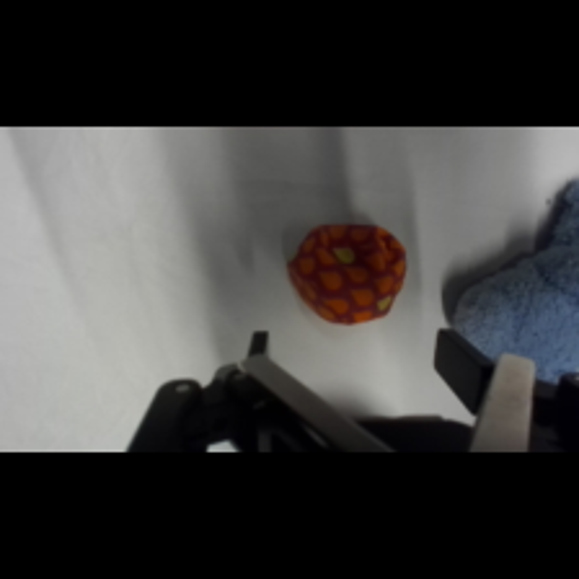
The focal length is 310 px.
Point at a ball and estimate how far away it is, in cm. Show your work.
Location: (347, 272)
Edge pixels: (290, 275), (404, 275)
Span in pixels = 404 - 290 = 114 px
Physical span ~ 6.6 cm
Distance = focal length * physical span / span in pixels = 310 * 6.6 / 114 = 17.9 cm
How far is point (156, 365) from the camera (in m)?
0.235
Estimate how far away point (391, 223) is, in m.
0.219
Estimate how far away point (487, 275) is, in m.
0.230
